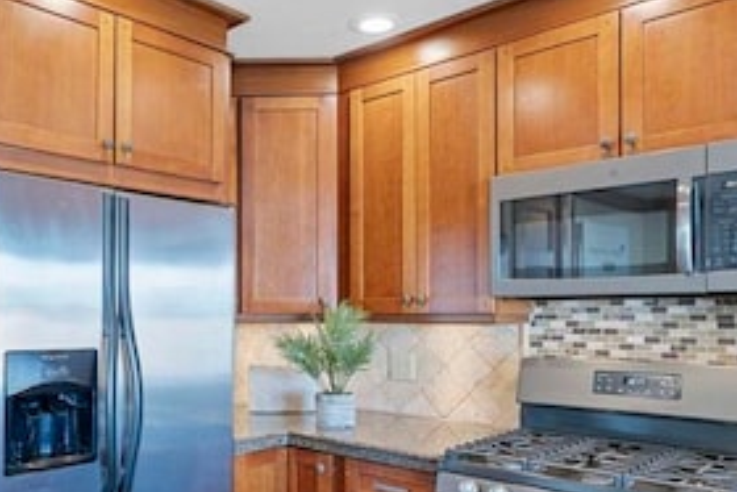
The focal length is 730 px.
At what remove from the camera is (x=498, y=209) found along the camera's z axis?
108 inches

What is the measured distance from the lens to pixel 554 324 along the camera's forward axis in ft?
9.66

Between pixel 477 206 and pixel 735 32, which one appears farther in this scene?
pixel 477 206

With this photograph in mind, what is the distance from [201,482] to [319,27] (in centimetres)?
177

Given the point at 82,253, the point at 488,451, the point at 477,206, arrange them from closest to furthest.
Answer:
the point at 82,253 < the point at 488,451 < the point at 477,206

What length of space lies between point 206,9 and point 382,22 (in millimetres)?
683

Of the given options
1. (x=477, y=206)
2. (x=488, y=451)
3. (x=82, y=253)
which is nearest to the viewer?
(x=82, y=253)

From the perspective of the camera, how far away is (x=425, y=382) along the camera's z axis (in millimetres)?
3284

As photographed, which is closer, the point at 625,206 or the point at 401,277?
the point at 625,206

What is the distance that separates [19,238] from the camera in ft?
5.93

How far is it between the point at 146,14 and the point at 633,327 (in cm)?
199

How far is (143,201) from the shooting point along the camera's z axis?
2.16 m

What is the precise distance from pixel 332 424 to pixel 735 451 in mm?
1306

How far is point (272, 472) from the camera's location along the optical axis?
106 inches

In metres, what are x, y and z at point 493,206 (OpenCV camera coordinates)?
(0.41, -0.13, 2.74)

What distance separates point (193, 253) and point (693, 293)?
1.49 metres

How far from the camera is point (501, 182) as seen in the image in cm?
273

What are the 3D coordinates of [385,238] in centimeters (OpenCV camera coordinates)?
(4, -2, 307)

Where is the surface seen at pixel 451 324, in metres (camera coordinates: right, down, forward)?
(0.32, 0.35, 3.20)

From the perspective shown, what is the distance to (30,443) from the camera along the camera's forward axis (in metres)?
1.82

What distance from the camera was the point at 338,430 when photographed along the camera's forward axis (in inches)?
111

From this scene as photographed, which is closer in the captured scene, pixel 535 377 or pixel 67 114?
pixel 67 114

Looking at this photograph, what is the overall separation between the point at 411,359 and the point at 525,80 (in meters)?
1.25
